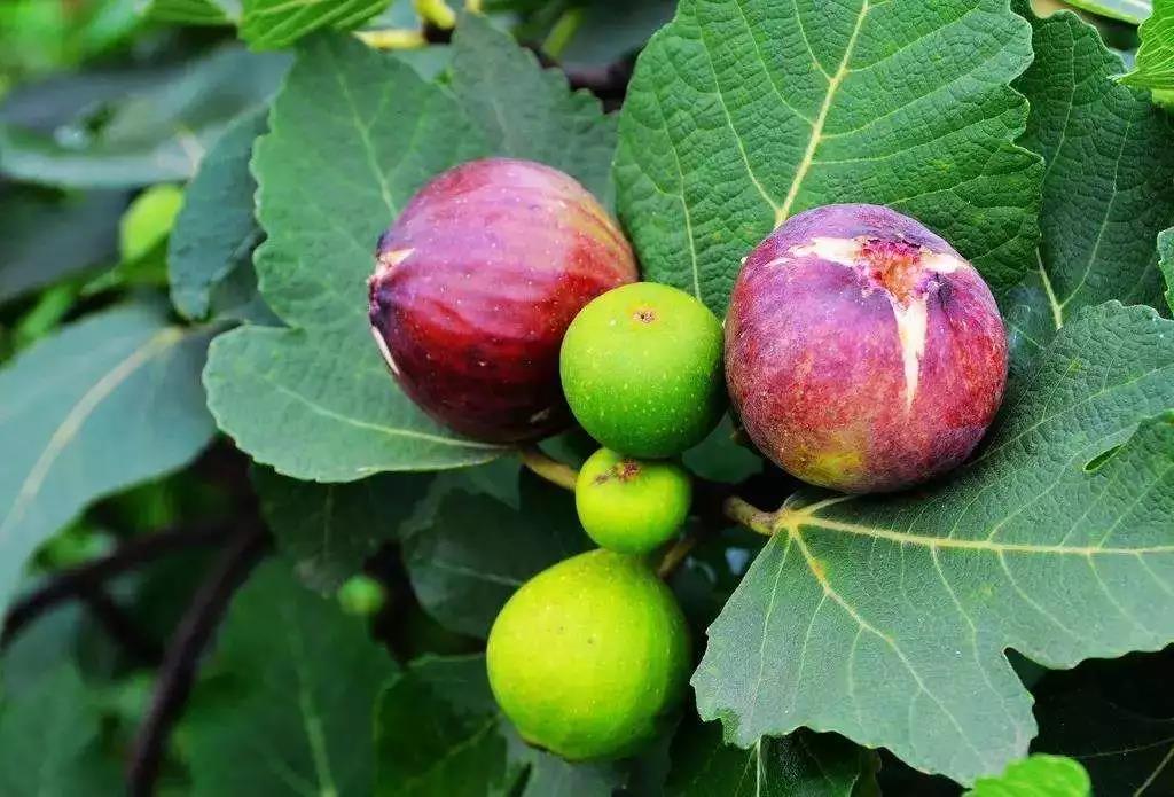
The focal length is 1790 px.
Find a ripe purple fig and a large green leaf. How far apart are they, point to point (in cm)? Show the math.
Ripe purple fig: at (492, 292), depth: about 31.6 cm
Large green leaf: at (328, 267), depth: about 37.8 cm
Offset across the image: about 3.9 cm
Depth offset = 37.8 - 31.6 = 6.2 cm
Distance = sqrt(offset across the image^2 + depth offset^2) = sqrt(3.9^2 + 6.2^2) = 7.3 cm
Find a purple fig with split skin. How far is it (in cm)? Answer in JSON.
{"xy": [865, 350], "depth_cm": 28.3}
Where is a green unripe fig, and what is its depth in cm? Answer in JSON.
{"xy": [589, 657], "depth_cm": 30.4}
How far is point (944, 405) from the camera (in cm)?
28.5
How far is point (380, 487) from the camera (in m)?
0.441
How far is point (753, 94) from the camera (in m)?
0.332
